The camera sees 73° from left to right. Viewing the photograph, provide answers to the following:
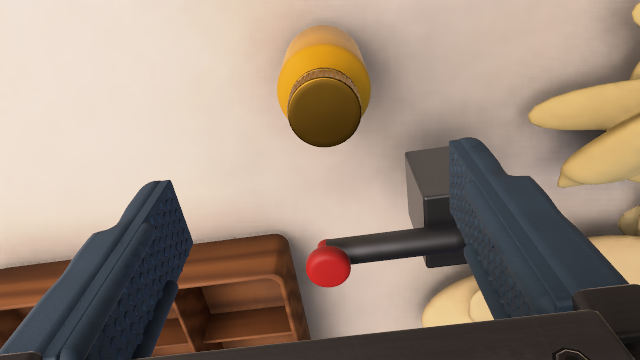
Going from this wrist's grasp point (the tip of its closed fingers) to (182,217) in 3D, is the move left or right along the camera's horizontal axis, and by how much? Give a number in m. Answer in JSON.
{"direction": "left", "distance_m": 0.047}

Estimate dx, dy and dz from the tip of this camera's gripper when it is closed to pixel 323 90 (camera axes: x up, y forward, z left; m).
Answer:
(0.047, 0.048, -0.004)

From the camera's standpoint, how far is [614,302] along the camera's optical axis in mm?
73

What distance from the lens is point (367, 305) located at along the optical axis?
39.9cm

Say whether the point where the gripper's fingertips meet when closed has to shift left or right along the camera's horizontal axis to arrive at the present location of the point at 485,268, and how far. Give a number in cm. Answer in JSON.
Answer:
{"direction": "right", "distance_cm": 4.8}

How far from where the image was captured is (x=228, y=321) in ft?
1.266

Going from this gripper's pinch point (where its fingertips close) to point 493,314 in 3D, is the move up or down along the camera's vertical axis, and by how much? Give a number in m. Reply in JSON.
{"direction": "down", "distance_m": 0.028}

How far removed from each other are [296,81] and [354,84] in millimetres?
29

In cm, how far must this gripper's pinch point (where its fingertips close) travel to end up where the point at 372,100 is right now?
17.0

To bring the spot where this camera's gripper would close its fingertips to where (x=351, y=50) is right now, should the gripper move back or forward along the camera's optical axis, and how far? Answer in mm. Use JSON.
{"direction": "forward", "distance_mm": 78}

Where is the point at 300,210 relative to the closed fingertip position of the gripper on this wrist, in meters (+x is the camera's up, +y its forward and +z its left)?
(-0.019, 0.197, 0.013)

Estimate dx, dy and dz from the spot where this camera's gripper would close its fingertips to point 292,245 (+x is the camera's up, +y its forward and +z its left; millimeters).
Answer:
(-50, 213, 21)

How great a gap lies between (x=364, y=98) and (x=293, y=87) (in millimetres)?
43

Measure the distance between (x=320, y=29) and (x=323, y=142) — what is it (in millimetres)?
89

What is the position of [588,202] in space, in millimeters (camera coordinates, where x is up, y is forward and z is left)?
(-18, 347, -215)

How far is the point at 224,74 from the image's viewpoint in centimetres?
29.8

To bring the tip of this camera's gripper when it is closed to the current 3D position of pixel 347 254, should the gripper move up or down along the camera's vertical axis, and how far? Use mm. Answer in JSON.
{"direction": "down", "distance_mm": 35}

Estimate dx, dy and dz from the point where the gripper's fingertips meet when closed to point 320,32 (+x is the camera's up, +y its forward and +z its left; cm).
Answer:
(9.2, 10.1, -0.3)

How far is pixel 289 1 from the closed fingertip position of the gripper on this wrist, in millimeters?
171

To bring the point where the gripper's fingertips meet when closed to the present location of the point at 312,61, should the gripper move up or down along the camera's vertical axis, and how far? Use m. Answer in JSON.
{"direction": "up", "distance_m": 0.066}
